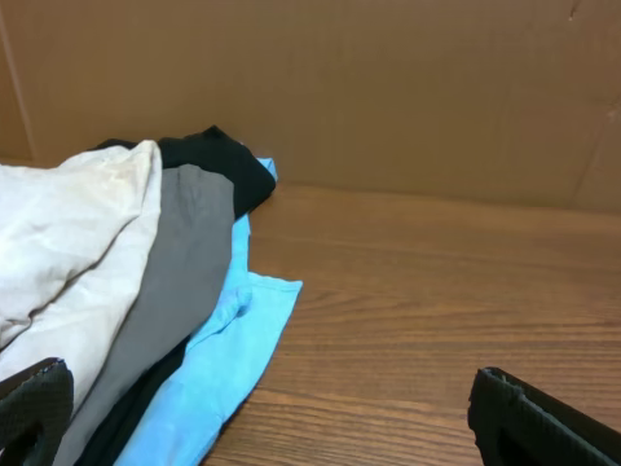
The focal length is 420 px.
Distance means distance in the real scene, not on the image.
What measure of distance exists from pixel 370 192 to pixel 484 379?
0.541m

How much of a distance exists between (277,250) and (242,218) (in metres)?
0.071

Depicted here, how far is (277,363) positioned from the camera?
0.321 meters

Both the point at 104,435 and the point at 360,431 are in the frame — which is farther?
the point at 360,431

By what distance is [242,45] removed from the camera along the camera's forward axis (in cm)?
53.7

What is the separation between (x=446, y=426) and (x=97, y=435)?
0.221 m

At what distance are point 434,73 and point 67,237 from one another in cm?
47.3

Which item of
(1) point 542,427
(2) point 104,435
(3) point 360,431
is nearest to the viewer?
(1) point 542,427

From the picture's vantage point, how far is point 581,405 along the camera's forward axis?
1.056 feet

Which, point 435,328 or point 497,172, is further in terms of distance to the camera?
point 497,172

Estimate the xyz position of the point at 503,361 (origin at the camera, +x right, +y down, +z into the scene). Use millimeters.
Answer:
(156, 104, 352)

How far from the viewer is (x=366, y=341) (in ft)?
1.159

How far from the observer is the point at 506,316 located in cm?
40.4

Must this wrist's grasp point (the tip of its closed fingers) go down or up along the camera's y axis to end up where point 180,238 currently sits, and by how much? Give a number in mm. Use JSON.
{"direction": "up", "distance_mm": 29}

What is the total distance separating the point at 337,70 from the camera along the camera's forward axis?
552 mm

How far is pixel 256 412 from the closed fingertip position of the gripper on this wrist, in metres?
0.207

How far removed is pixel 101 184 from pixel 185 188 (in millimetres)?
89

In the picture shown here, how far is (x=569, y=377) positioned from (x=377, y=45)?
0.417m

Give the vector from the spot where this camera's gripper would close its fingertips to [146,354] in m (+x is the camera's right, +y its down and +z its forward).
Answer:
(-0.098, 0.045, 0.171)

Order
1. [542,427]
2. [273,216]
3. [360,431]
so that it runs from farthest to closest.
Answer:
[273,216] > [360,431] > [542,427]

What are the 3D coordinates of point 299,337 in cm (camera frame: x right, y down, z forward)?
(-1.0, 8.6, 34.8)

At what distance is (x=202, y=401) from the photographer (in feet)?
0.838

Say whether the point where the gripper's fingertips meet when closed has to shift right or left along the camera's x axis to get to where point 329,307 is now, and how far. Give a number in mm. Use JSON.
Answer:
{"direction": "right", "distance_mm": 25}

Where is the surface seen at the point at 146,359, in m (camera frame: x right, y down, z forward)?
(-0.105, 0.081, 0.262)

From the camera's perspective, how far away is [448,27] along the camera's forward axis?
529 millimetres

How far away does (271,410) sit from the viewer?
28.2 cm

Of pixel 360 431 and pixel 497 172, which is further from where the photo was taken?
pixel 497 172
